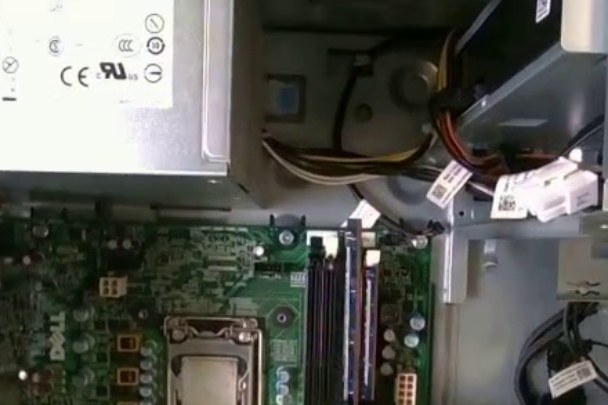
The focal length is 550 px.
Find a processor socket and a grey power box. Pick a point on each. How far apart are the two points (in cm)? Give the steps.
Processor socket: at (216, 353), depth ≈ 29.3 cm
Grey power box: at (80, 58), depth ≈ 14.9 cm
Difference in the image plane ≈ 10.2 cm
Depth difference = 29.3 - 14.9 = 14.4 cm
Distance = √(difference in the image plane² + depth difference²) = √(10.2² + 14.4²) = 17.6 cm
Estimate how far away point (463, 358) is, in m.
0.318
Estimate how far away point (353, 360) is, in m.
0.284
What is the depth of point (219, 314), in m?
0.296
